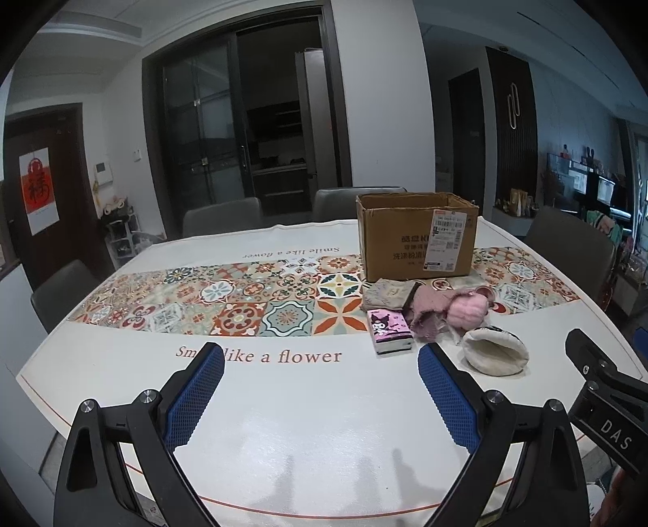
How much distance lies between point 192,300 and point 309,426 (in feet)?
1.277

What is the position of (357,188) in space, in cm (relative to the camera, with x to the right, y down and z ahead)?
(13.8, -33.2, 89.9)

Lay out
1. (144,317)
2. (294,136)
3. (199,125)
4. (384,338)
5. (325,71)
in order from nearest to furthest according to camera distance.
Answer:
(384,338), (144,317), (325,71), (199,125), (294,136)

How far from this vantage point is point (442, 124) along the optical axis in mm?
2938

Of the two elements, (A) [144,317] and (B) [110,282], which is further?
(B) [110,282]

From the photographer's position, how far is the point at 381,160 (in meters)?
1.472

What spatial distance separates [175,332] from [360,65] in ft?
5.614

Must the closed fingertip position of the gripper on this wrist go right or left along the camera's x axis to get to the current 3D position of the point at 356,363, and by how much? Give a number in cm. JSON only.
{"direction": "right", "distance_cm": 4.8}

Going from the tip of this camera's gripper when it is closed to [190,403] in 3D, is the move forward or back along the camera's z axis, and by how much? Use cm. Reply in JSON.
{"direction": "back", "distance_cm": 5.7}

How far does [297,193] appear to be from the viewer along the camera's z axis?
3.449 meters

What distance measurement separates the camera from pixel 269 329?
0.396 meters

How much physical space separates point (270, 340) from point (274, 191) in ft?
11.221

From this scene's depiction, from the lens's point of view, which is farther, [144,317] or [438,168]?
[438,168]

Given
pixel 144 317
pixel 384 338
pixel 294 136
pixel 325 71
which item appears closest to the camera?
pixel 384 338

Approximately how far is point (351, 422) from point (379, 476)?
0.239 feet

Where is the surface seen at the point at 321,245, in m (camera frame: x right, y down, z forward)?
(0.001, -0.086, 0.696)

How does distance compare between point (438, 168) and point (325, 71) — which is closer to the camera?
point (325, 71)

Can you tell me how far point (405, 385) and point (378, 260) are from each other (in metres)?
0.248

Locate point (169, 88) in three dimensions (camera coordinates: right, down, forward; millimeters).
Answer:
(-1216, -1498, 1283)

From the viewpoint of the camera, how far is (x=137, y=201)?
1652 mm

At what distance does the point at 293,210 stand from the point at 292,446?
3554 millimetres

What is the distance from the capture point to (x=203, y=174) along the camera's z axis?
167.5 cm

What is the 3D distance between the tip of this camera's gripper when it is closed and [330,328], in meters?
0.260

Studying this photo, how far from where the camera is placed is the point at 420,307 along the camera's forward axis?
335mm

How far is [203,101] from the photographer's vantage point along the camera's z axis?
137.5 centimetres

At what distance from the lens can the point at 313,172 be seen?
5.821 ft

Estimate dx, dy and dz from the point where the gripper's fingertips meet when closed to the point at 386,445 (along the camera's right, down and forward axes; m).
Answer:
(0.069, 0.141, 0.078)
